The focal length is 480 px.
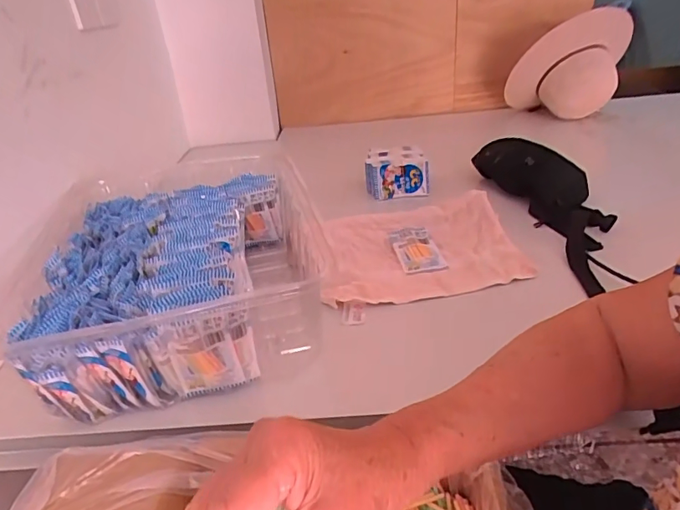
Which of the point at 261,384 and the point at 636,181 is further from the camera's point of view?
the point at 636,181

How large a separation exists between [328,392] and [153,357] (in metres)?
0.20

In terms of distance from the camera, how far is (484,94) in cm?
146.7

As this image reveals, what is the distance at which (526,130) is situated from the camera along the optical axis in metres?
1.37

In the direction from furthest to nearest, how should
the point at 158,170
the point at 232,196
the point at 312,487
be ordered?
1. the point at 158,170
2. the point at 232,196
3. the point at 312,487

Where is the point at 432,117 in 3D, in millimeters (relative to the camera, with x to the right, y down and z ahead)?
(291, -436, 1519)

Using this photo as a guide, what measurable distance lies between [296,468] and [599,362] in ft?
0.75

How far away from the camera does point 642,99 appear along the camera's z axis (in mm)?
1363

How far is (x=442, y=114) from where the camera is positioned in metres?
1.52

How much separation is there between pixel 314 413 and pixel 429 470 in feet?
0.97

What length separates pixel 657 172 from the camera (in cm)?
147.6

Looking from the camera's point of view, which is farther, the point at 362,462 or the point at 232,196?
the point at 232,196

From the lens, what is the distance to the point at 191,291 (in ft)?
1.70

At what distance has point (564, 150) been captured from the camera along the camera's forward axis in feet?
4.52

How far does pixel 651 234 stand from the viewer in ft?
5.22

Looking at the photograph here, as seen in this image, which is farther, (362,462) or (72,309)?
(72,309)

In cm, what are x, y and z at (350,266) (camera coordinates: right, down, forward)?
(1.5, 1.7, 70.2)

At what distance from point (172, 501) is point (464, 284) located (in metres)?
0.43

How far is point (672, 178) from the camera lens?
4.929ft

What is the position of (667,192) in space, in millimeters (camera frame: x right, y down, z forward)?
(1036, -197, 1520)

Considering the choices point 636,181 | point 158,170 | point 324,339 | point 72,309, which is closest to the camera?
point 72,309

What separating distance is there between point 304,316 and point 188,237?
0.20 m

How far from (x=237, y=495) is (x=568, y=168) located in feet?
2.60
